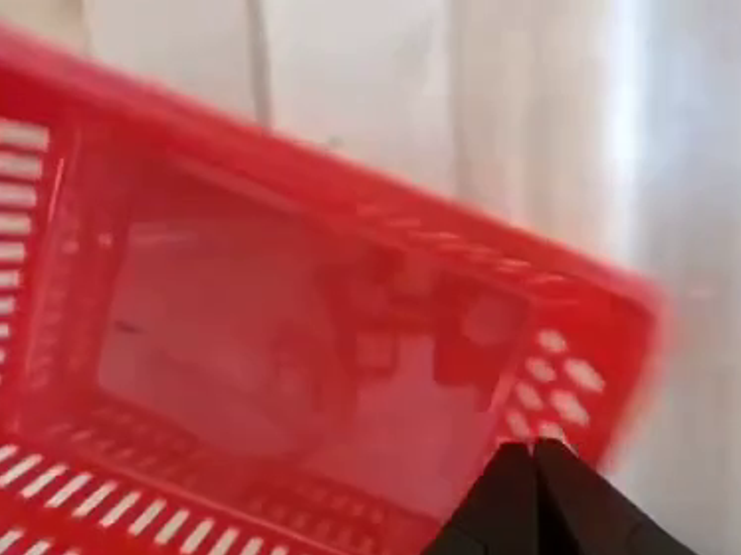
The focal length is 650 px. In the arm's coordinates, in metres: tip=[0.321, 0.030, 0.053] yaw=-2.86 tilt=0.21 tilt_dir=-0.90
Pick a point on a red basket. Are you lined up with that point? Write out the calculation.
Red basket: at (195, 353)
Where the gripper would land: (510, 395)
Gap right in the picture ≈ -0.083 m
Gap up in the picture ≈ 0.009 m
Picture right, in the arm's axes = (cos(yaw), sin(yaw)) = (cos(-2.86), sin(-2.86)) = (-0.961, -0.278)
Picture up, in the arm's axes = (-sin(yaw), cos(yaw)) = (0.278, -0.961)
Move = gap right × picture right + gap up × picture up = -0.083 × (-0.961, -0.278) + 0.009 × (0.278, -0.961) = (0.082, 0.014) m
Target = tip + move = (0.321, 0.030) + (0.082, 0.014) = (0.403, 0.044) m
Length of the move = √(0.082² + 0.014²) = 0.083 m
Lined up (within 0.02 m)? 0.083 ≥ 0.02, so no
